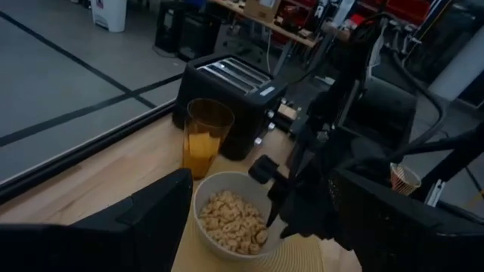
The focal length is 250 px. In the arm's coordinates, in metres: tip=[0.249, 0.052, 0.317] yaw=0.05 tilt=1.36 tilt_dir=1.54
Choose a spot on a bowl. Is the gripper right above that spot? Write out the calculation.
Bowl: at (234, 181)
Going straight down, the gripper lands: below the picture
Offset right in the picture ≈ 0.065 m
Offset up in the picture ≈ 0.278 m
Picture right, in the arm's axes = (cos(yaw), sin(yaw)) = (cos(0.05), sin(0.05)) = (0.999, 0.050)
Picture up, in the arm's axes = (-sin(yaw), cos(yaw)) = (-0.050, 0.999)
Move = offset right · picture right + offset up · picture up = 0.065 · (0.999, 0.050) + 0.278 · (-0.050, 0.999) = (0.051, 0.281) m
Goal = tip + move = (0.249, 0.052) + (0.051, 0.281) = (0.300, 0.333) m
Distance to move = √(0.051² + 0.281²) = 0.286 m
Lined up (within 0.02 m)? 0.286 ≥ 0.02, so no
